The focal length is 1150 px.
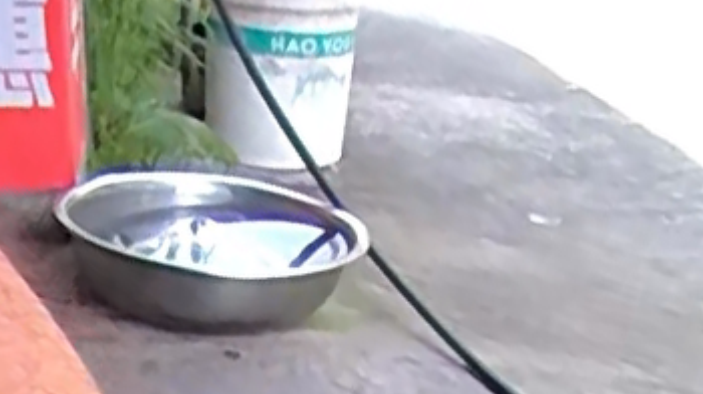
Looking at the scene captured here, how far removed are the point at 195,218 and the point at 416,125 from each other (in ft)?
4.075

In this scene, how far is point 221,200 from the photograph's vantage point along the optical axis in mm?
1506

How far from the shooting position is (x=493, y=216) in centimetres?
211.2

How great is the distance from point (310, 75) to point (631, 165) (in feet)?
2.812

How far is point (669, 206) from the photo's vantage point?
86.63 inches

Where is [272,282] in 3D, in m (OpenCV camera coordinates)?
(-0.086, 0.093, 1.253)

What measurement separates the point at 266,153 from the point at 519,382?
2.757 feet

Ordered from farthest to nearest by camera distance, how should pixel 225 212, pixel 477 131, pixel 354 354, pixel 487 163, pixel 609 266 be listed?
pixel 477 131 > pixel 487 163 > pixel 609 266 > pixel 225 212 > pixel 354 354

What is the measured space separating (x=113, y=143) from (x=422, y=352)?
651 mm

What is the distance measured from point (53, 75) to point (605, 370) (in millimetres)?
757

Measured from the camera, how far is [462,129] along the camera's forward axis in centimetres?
267.6

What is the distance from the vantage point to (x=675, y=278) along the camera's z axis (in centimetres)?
216.6

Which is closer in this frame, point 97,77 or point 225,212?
point 225,212

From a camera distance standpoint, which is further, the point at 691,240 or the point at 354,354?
the point at 691,240

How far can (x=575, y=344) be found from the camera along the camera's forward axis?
58.62 inches

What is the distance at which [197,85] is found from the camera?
2.190 m

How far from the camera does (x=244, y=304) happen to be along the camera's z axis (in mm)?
1289

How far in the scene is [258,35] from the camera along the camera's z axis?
2.107 m

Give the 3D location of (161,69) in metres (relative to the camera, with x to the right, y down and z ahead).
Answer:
(-0.356, -0.239, 2.173)

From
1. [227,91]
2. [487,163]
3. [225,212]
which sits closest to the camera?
[225,212]

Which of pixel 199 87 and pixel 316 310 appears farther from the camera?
pixel 199 87

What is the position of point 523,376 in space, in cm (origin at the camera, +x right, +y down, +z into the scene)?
(19.8, 20.7, 131.5)

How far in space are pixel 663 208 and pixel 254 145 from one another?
800 millimetres
